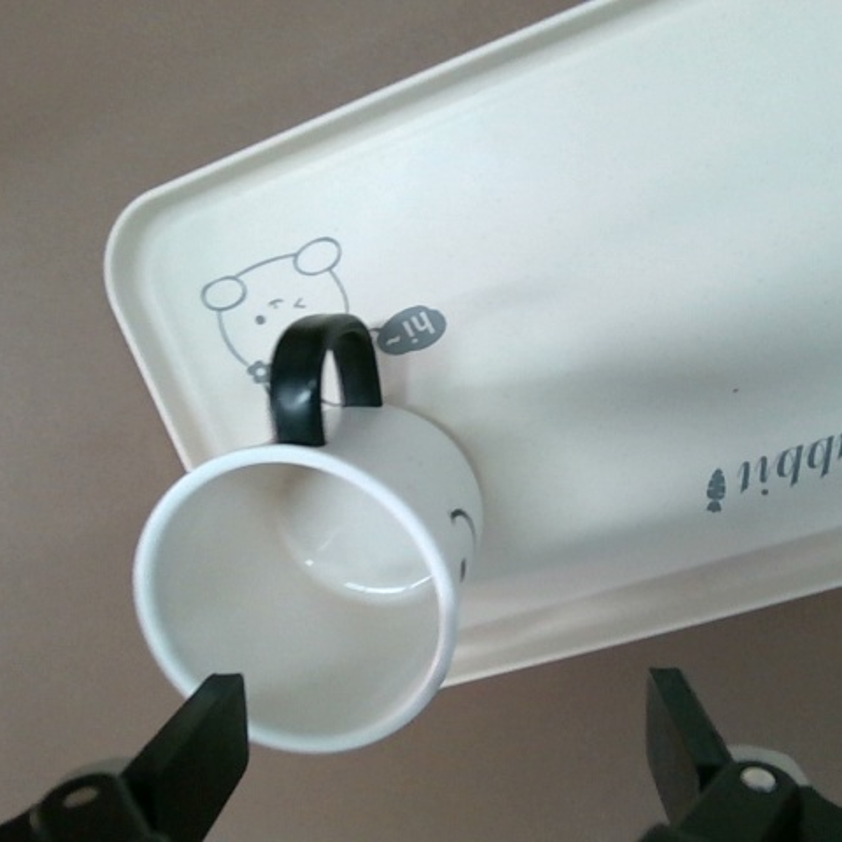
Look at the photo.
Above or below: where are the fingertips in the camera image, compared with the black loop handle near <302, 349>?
below
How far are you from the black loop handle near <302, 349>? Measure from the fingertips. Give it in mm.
101 mm
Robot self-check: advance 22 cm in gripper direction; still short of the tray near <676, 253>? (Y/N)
N
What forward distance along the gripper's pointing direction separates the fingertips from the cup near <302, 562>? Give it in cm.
11.8 cm
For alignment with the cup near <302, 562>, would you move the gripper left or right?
left
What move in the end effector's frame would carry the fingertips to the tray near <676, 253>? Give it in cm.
7.6 cm to the right, 11.8 cm up, 8.9 cm forward
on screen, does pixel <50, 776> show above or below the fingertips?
below
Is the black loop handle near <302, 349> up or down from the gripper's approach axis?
up
